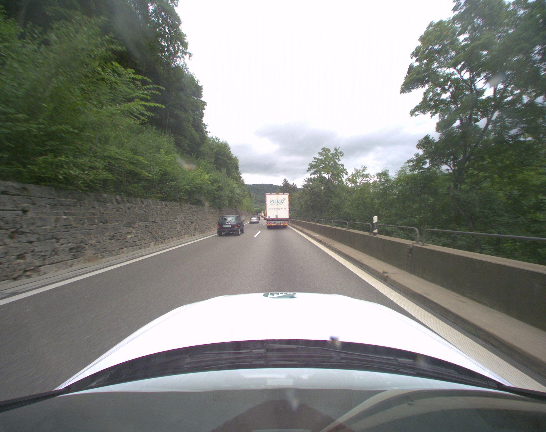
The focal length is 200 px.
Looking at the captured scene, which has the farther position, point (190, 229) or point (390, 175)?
point (390, 175)

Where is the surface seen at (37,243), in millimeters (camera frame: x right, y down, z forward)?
(-6287, 736, 5366)

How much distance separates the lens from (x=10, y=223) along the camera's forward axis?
16.1 ft

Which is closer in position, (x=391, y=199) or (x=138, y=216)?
(x=138, y=216)

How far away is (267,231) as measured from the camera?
19940 mm

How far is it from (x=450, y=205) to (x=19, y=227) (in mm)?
16403

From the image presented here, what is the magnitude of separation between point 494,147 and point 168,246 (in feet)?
53.9

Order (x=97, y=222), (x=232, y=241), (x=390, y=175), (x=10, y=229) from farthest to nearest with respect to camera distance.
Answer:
(x=390, y=175), (x=232, y=241), (x=97, y=222), (x=10, y=229)

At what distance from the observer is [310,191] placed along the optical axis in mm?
43463

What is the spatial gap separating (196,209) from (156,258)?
9961 millimetres

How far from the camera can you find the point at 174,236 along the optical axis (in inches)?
484

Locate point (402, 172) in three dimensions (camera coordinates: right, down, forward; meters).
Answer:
(9.50, -3.16, 15.42)

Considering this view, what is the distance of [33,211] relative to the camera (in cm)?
546

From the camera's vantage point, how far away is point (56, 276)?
5.36 m

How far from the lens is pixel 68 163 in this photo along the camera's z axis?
647 cm

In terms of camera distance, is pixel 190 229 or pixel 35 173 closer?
pixel 35 173

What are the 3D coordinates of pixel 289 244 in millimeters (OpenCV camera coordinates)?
(683, 1535, 10688)

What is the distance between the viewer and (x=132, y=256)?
8.05 m

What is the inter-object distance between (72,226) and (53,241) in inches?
31.7

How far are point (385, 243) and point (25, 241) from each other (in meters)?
9.58

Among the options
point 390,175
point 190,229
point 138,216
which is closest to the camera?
point 138,216

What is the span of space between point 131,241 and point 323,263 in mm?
8005

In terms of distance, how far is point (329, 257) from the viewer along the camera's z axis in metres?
7.42
